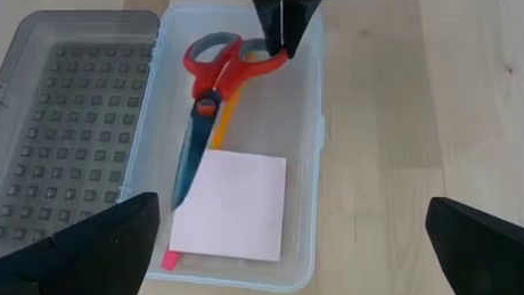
What is the depth value of the red-handled scissors at (218, 84)? Tell me briefly.
Answer: About 24.7 centimetres from the camera.
what depth is the pink square eraser at (231, 206) at
Tell me briefly.
Answer: 26.6 centimetres from the camera.
What is the two-direction offset between the gripper axis and the red-handled scissors at (218, 84)? Answer in a sentence.
Answer: Correction is 3.9 centimetres to the left and 1.3 centimetres up.
